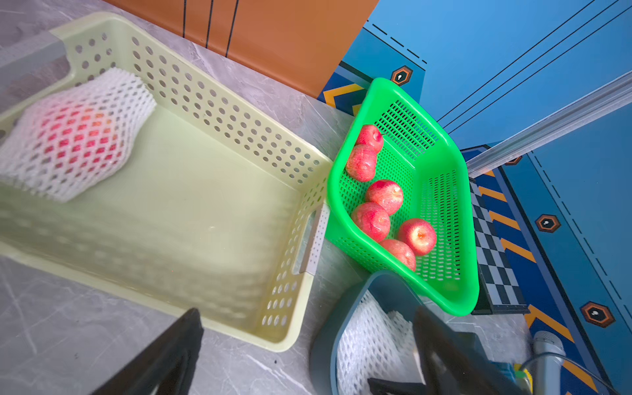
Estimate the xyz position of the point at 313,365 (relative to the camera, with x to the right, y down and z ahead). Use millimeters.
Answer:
(6, 176, 243)

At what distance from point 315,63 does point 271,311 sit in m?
0.422

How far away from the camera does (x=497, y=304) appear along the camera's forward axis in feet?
1.410

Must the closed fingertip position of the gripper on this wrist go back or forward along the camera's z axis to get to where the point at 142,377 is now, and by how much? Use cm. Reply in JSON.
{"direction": "back", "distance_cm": 3.5}

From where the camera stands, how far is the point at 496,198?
67.3cm

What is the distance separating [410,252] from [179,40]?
19.18 inches

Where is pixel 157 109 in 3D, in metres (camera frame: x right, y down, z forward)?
(-0.198, -0.104, 0.291)

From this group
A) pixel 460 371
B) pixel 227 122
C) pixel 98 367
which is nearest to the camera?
pixel 460 371

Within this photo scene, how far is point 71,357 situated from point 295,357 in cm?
19.7

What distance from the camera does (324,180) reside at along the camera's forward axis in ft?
0.970

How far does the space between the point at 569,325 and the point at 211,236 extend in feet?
2.590

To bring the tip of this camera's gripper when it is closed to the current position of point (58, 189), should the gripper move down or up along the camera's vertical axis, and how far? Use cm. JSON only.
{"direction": "up", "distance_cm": 5.4}

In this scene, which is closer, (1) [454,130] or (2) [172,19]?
(2) [172,19]

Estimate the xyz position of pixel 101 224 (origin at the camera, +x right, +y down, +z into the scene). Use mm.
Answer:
(-203, 28, 216)

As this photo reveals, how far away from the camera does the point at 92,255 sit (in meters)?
0.204

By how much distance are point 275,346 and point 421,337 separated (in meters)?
0.122

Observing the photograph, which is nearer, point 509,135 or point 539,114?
point 539,114

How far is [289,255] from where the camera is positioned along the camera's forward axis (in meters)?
0.262

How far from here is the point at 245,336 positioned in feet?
0.541

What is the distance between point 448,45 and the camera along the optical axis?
16.71 inches

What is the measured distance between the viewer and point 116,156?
8.45 inches

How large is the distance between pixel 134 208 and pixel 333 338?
246mm

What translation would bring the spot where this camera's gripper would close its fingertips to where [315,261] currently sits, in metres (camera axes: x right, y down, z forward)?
(0.007, 0.012, 0.126)

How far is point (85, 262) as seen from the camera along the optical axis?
0.653 ft

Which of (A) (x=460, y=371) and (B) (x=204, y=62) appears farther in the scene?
(B) (x=204, y=62)

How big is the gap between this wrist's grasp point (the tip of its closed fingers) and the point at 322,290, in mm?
220

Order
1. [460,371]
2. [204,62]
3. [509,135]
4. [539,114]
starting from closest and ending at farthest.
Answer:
[460,371]
[204,62]
[539,114]
[509,135]
